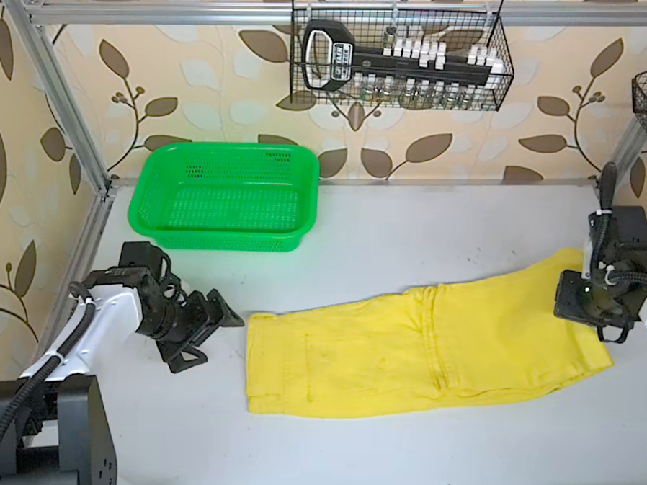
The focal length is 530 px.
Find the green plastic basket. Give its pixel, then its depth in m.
(191, 195), 1.205 m
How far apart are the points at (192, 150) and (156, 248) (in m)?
0.451
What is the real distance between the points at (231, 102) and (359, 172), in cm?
33.8
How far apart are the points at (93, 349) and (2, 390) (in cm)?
8.5
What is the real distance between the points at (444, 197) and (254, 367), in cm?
58.0
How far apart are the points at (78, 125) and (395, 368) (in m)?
0.821
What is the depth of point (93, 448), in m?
0.446
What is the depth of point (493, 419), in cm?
91.3
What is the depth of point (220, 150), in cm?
117.3
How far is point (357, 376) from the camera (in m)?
0.916
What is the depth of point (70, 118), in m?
1.109
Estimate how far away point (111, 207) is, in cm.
120.1
